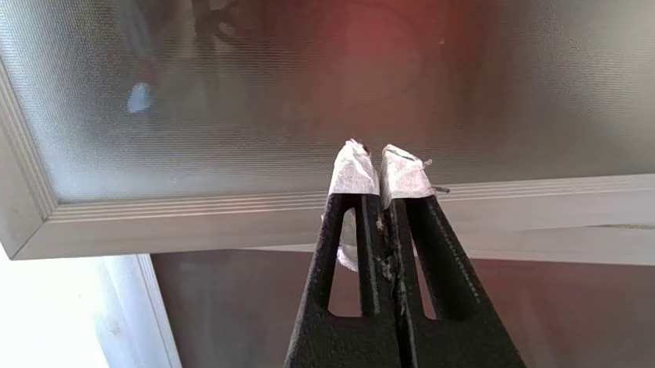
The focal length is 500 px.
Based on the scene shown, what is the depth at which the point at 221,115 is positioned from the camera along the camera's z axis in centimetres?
31.0

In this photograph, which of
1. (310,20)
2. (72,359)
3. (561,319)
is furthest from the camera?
(72,359)

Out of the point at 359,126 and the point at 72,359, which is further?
the point at 72,359

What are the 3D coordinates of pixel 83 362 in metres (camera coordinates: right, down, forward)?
(-0.411, 0.301, 0.848)

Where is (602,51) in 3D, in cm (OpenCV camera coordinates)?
(15.5, -7.5, 27.8)

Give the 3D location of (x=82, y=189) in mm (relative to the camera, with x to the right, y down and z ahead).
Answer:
(-167, 3, 343)

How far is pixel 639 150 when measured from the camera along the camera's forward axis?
0.317 meters

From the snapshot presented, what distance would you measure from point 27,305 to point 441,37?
2.485 ft

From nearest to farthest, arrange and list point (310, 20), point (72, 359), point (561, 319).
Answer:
point (310, 20)
point (561, 319)
point (72, 359)

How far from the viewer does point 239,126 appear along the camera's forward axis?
1.029ft

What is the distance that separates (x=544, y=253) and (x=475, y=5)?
17.1 centimetres

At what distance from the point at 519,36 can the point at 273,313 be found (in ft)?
0.863

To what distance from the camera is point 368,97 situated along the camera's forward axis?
0.954ft

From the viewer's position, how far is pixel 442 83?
0.938ft

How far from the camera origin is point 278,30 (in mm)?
281

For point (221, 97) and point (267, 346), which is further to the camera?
point (267, 346)

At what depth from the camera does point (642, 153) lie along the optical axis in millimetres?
318

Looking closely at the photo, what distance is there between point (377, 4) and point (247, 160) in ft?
0.415

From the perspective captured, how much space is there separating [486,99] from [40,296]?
72.5 cm

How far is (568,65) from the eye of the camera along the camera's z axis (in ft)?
0.933

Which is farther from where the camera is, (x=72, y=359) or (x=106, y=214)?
(x=72, y=359)

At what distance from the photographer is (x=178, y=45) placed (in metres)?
0.287

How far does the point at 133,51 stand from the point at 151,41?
0.013 m
